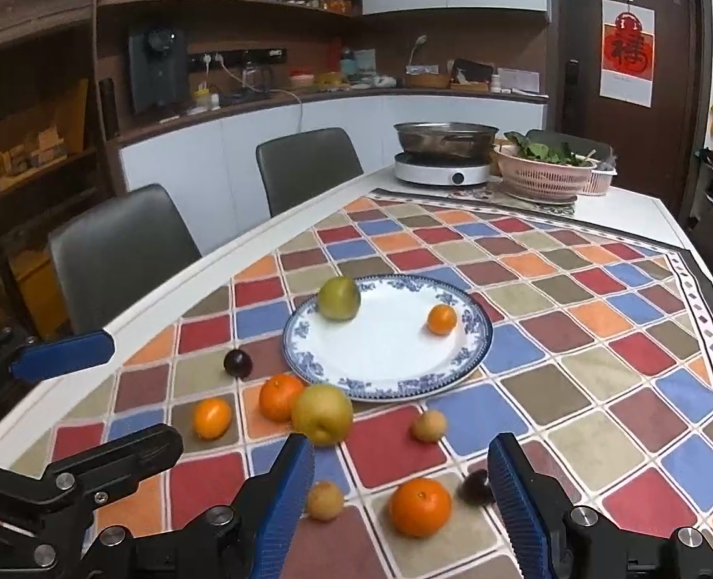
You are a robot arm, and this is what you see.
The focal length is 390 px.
Query: Is point (239, 67) more distant from the camera than 2600 millimeters? Format: JSON
Result: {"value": false}
Query: Is point (137, 463) more distant from the camera than 220 millimeters? Format: JSON
Result: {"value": false}
Query: Is point (572, 36) more distant from the camera than 990 millimeters? Format: JSON
Result: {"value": true}
Query: Is point (690, 424) more distant from the camera than 100 millimeters? Format: JSON
Result: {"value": true}
Query: Is point (509, 426) more distant from the camera than 540 millimeters? Format: JSON
Result: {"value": false}
Query: Is point (128, 226) more distant from the camera than 500 millimeters? Format: JSON
Result: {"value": true}
Query: Distance, point (572, 36) to point (239, 67), in millimeters? Format: JSON
Result: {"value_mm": 1849}
Query: depth from camera for point (486, 85)
Measure in millimeters. Format: JSON
Result: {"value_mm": 1842}
